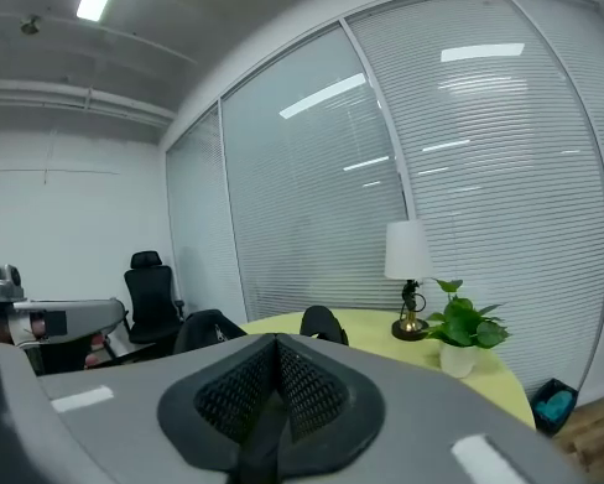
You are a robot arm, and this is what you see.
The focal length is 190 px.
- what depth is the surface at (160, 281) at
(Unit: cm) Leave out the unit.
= 166.6
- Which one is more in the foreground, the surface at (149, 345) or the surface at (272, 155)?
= surface at (272, 155)
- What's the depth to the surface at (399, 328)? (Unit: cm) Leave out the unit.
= 61.0
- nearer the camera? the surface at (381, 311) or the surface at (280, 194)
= surface at (381, 311)
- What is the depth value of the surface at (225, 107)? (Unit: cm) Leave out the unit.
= 125.8
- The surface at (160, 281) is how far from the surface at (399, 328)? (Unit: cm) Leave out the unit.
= 215.1
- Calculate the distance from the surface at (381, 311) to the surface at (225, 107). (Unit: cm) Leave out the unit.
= 180.5
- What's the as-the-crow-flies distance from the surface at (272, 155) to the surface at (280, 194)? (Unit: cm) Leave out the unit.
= 26.3
